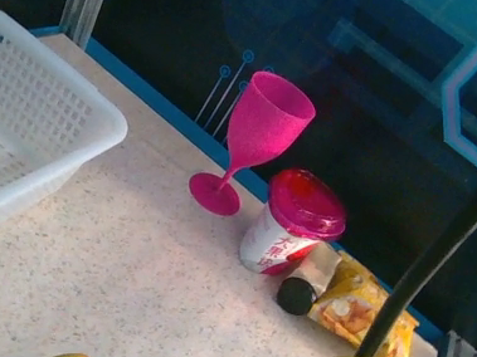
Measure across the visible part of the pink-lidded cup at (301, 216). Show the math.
Physical span ≈ 11.7 cm
Edge pixels: (276, 273), (318, 180)
Apparent span = √((318 - 276)² + (273 - 180)²) = 102 px
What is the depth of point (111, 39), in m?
0.785
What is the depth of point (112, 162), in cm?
59.4
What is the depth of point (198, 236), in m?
0.572
